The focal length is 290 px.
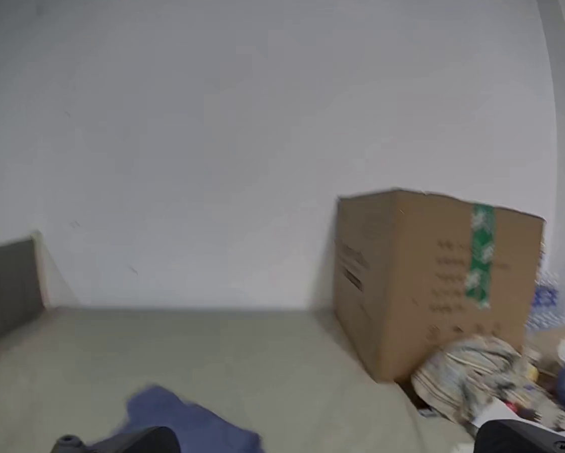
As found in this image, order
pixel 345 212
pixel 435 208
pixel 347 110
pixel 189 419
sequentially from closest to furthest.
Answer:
pixel 189 419, pixel 435 208, pixel 345 212, pixel 347 110

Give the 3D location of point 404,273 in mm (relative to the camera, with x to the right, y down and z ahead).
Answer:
(286, 104, 625)

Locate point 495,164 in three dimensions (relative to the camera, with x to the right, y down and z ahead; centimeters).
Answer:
(108.9, -39.3, 121.8)

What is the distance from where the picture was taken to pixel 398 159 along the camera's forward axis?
1.206 m

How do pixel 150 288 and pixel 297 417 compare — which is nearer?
pixel 297 417

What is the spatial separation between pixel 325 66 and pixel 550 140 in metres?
1.431

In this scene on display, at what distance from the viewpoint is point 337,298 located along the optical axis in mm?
1142

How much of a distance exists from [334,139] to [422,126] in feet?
1.396

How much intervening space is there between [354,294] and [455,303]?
1.148 feet

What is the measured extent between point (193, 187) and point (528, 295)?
131.1 cm

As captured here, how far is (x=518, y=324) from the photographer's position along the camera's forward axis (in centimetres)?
63.6

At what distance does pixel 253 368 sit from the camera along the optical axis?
28.47 inches

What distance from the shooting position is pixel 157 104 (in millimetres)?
1173

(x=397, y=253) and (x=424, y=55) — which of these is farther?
(x=424, y=55)

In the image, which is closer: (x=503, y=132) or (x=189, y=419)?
(x=189, y=419)

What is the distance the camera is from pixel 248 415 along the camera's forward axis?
518 millimetres

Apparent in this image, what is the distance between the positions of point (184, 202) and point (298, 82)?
70.2 centimetres

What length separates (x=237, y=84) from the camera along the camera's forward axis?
3.847ft

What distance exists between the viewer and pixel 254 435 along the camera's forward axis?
0.452m

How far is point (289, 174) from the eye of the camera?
120.9 cm

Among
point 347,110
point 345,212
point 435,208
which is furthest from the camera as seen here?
point 347,110

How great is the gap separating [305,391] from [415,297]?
0.361 m

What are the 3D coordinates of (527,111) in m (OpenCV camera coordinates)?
(1.351, -0.779, 1.189)
